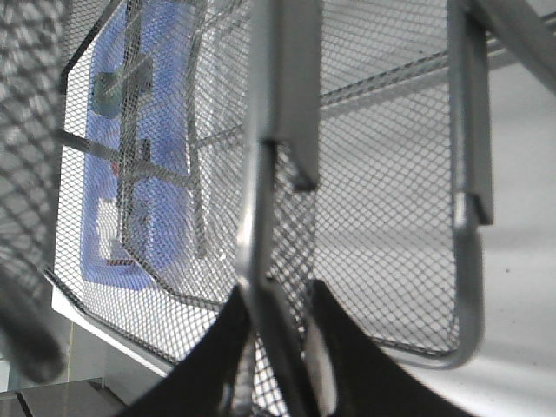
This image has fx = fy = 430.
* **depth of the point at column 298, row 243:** 0.094 m.
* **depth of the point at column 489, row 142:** 0.103 m.
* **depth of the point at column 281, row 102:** 0.070 m.
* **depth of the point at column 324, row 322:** 0.088 m.
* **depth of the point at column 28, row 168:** 0.187 m.
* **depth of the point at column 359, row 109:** 0.219 m.
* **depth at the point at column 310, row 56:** 0.074 m.
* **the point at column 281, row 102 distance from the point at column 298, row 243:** 0.036 m.
